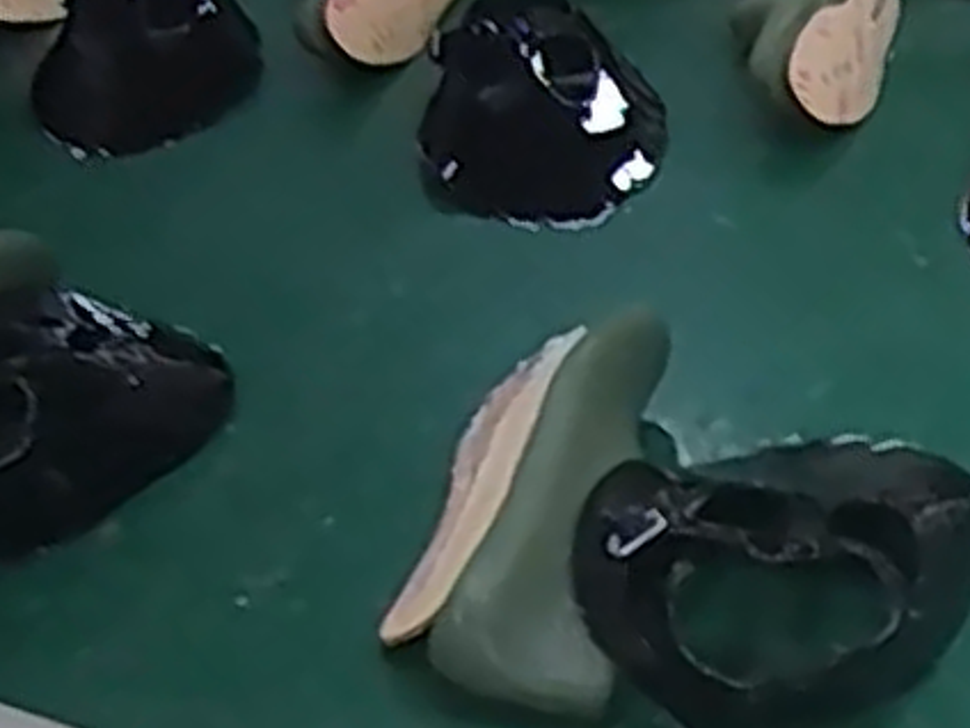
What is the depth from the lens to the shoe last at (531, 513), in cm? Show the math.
Opposite edges: (620, 311), (556, 715)
Real size across the view ≈ 18.6 cm
Size in the image = √((620 − 556)² + (715 − 311)²) = 409 px
Focal length ≈ 1490 px
Depth = focal length × real size / size in the image = 1490 × 18.6 / 409 = 67.8 cm
